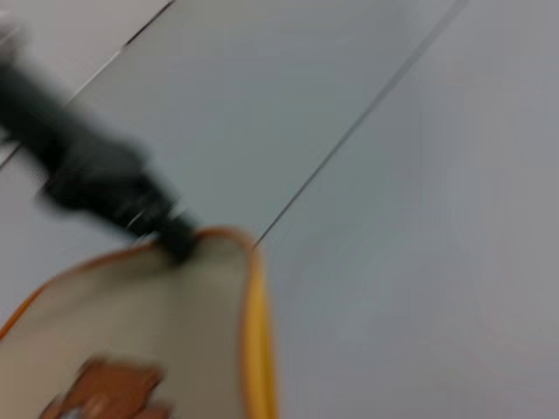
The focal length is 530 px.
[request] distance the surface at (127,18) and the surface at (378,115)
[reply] approx 43.6 cm
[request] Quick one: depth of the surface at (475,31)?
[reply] The depth is 77.7 cm.
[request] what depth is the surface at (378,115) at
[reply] It's roughly 74.4 cm from the lens.
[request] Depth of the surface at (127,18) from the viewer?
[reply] It's about 85.4 cm away.
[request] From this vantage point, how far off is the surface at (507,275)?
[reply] 61.1 cm from the camera.
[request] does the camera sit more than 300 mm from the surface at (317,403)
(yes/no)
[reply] yes
